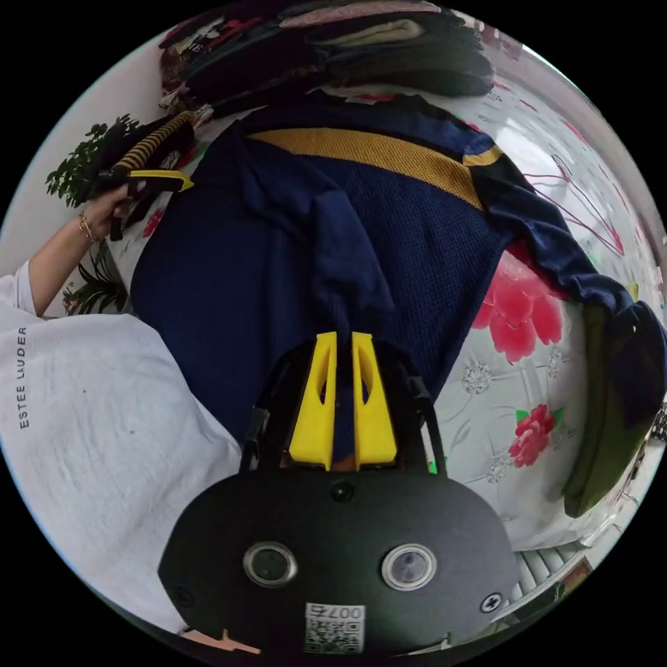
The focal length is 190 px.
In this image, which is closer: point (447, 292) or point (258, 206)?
point (447, 292)
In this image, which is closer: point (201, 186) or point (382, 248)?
point (382, 248)
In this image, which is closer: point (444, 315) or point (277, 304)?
point (444, 315)
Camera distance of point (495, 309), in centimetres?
15.0
